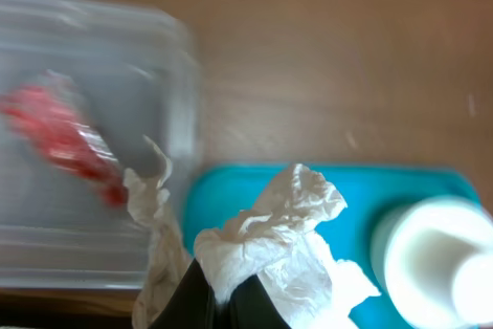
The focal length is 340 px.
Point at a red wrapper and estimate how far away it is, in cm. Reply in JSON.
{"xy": [59, 140], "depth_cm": 29.7}
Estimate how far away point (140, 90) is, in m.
0.318
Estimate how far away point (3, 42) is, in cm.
30.3
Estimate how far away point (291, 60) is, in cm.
33.7
